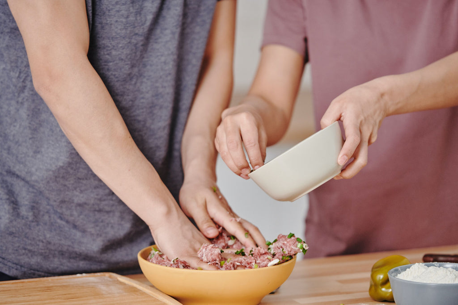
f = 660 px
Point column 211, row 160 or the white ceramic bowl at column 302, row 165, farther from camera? point column 211, row 160
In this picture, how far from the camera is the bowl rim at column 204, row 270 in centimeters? ~86.0 cm
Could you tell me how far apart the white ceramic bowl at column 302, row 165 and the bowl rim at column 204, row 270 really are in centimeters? ~18.7 cm
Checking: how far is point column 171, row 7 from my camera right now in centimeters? ~111.2 cm
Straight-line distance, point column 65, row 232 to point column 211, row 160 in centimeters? ~27.1 cm
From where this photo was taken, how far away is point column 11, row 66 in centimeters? ~103.8 cm
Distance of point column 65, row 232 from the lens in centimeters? ~109.0 cm
